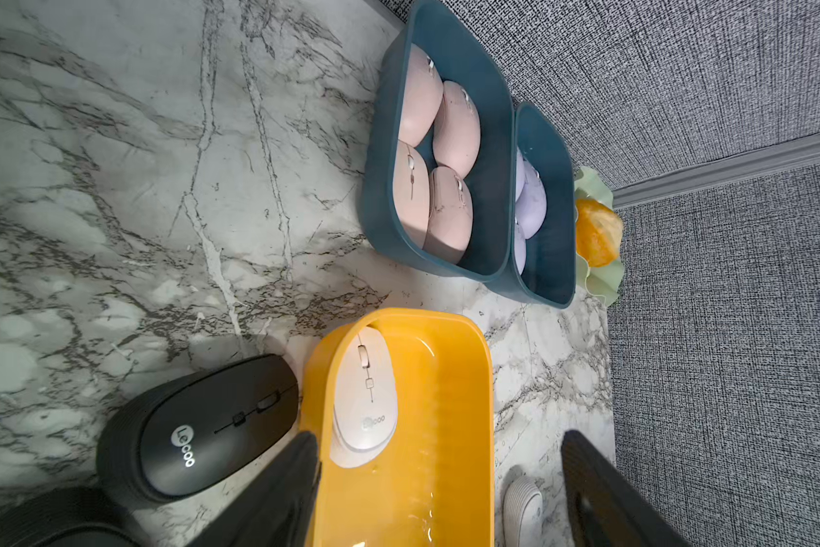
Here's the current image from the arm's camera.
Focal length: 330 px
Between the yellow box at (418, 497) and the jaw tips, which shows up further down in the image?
The yellow box at (418, 497)

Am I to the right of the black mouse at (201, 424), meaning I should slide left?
Yes

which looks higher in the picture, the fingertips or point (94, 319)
Point (94, 319)

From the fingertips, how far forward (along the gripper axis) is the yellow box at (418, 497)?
4.5 inches

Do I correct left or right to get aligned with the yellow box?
Left

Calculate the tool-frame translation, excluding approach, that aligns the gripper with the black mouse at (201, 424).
Left 4.9 inches / down 2.5 inches

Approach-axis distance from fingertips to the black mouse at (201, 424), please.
2.2 inches

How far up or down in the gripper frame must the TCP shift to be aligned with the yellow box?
Down 9.0 inches

